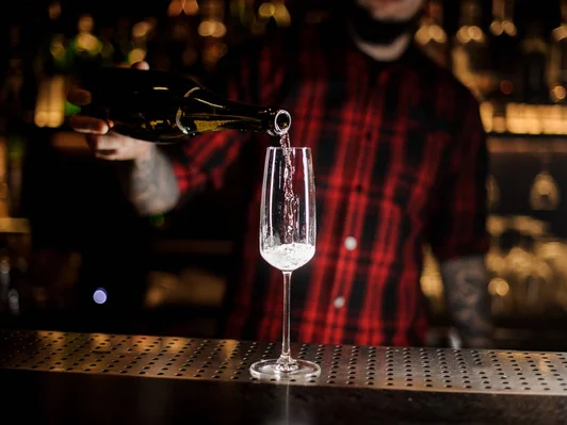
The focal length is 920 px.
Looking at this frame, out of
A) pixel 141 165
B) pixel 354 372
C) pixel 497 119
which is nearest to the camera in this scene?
pixel 354 372

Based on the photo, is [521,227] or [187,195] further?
[521,227]

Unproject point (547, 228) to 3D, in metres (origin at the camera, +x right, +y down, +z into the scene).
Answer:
(1.01, 0.06, 3.53)

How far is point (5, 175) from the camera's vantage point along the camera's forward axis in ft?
11.8

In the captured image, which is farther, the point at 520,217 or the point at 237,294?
the point at 520,217

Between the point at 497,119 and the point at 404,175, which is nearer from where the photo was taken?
the point at 404,175

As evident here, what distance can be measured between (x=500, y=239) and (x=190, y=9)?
4.79 ft

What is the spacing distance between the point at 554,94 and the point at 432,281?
83 centimetres

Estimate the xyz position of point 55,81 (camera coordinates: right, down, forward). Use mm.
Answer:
(-879, -506, 3570)

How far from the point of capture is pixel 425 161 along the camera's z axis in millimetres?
2282

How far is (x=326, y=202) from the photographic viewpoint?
2.23 meters

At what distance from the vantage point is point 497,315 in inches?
135

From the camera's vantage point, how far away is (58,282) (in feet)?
11.6

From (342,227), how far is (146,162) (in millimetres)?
503

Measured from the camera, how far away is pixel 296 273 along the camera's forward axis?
2244 millimetres

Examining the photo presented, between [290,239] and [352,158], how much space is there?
1009mm

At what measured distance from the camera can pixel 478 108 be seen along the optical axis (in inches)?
93.0

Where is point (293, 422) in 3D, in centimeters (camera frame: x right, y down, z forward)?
(1, 24, 106)

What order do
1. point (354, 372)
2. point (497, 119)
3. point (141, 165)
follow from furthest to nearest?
point (497, 119) → point (141, 165) → point (354, 372)

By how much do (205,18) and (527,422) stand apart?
269cm

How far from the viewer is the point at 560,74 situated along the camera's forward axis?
343cm

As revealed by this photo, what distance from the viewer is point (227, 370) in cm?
128

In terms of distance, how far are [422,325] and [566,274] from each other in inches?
51.7
